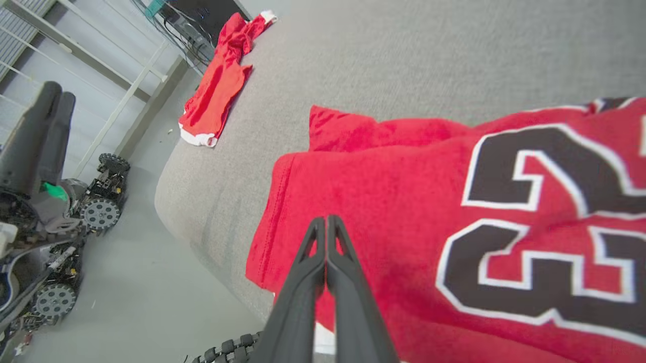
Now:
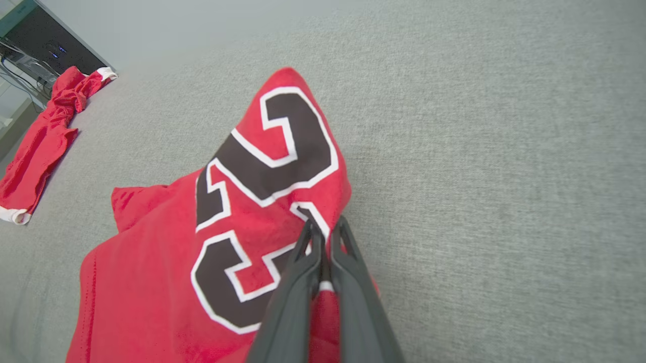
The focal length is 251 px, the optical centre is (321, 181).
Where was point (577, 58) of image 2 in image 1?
out of view
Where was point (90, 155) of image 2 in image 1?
[269, 87]
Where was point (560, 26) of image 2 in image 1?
out of view
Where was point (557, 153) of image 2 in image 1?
out of view
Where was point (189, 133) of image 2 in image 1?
[389, 57]
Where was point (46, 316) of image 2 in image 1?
[241, 223]
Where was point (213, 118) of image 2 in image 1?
[422, 38]
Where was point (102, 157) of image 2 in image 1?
[284, 87]
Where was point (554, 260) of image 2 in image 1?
out of view
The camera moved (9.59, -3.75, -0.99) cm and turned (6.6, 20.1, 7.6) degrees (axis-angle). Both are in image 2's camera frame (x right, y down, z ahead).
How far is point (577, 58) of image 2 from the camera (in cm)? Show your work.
Match in image 1: out of view, so can't triangulate
Estimated depth ≈ 15.2 cm
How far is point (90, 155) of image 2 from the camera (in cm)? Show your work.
Match in image 1: (269, 87)
Lens distortion: too large to triangulate
Estimated depth ≈ 30.1 cm
